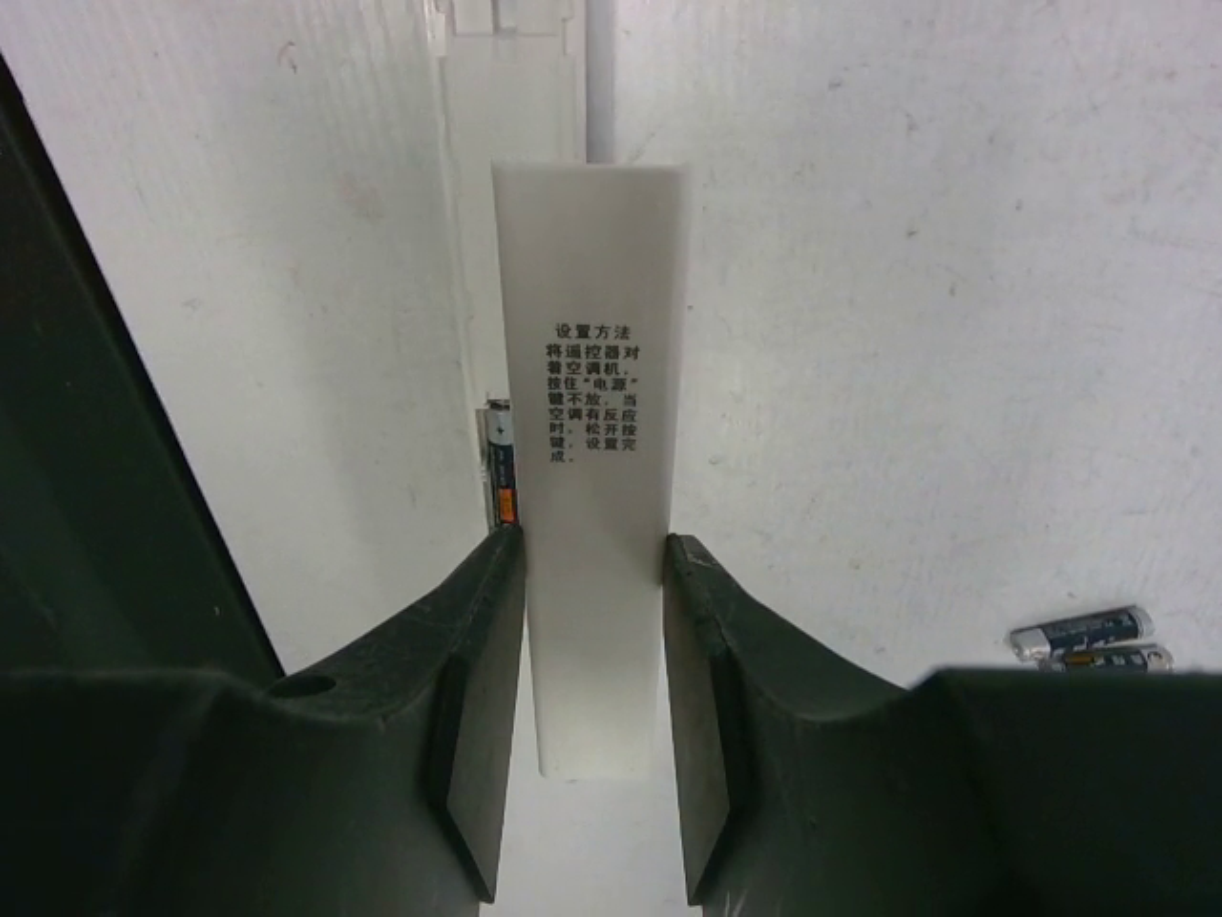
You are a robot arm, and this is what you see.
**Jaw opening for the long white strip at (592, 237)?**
2.8 centimetres.

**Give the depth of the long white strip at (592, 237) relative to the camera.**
11.1 centimetres.

